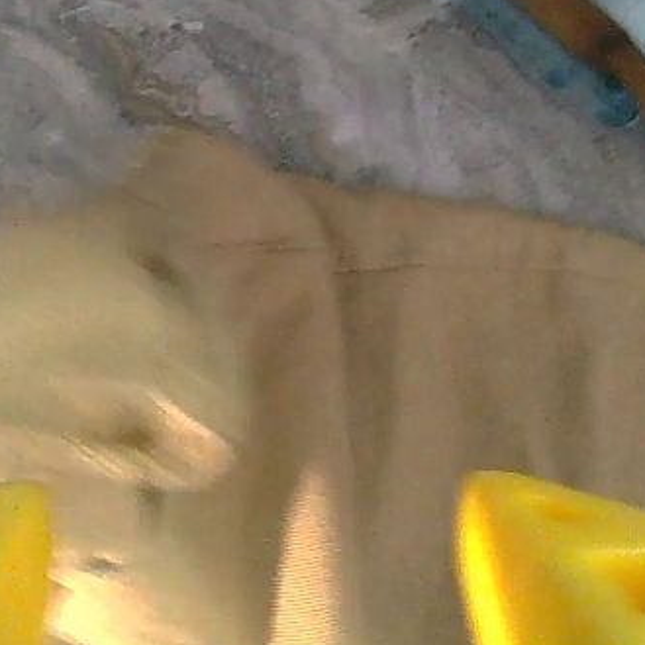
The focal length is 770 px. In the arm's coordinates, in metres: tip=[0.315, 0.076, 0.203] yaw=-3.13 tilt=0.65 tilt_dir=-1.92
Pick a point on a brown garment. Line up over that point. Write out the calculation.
Brown garment: at (565, 10)
Going straight down, the gripper lands at: (135, 421)
Gap right in the picture: about 0.166 m
Gap up in the picture: about 0.149 m
Picture right, in the arm's axes = (cos(yaw), sin(yaw)) = (cos(-3.13), sin(-3.13)) = (-1.000, -0.012)
Picture up, in the arm's axes = (-sin(yaw), cos(yaw)) = (0.012, -1.000)
Move = gap right * picture right + gap up * picture up = 0.166 * (-1.000, -0.012) + 0.149 * (0.012, -1.000) = (-0.164, -0.151) m
Target = tip + move = (0.315, 0.076) + (-0.164, -0.151) = (0.151, -0.075) m
Length of the move = sqrt((-0.164)^2 + (-0.151)^2) = 0.223 m
Lined up before moving (within 0.02 m)? 0.223 >= 0.02, so no
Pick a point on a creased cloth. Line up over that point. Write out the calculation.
Creased cloth: at (324, 349)
Going straight down, the gripper lands at: (135, 421)
Gap right in the picture: about 0.067 m
Gap up in the picture: about 0.019 m
Picture right, in the arm's axes = (cos(yaw), sin(yaw)) = (cos(-3.13), sin(-3.13)) = (-1.000, -0.012)
Picture up, in the arm's axes = (-sin(yaw), cos(yaw)) = (0.012, -1.000)
Move = gap right * picture right + gap up * picture up = 0.067 * (-1.000, -0.012) + 0.019 * (0.012, -1.000) = (-0.067, -0.020) m
Target = tip + move = (0.315, 0.076) + (-0.067, -0.020) = (0.248, 0.056) m
Length of the move = sqrt((-0.067)^2 + (-0.020)^2) = 0.070 m
Lined up before moving (within 0.02 m)? 0.070 >= 0.02, so no
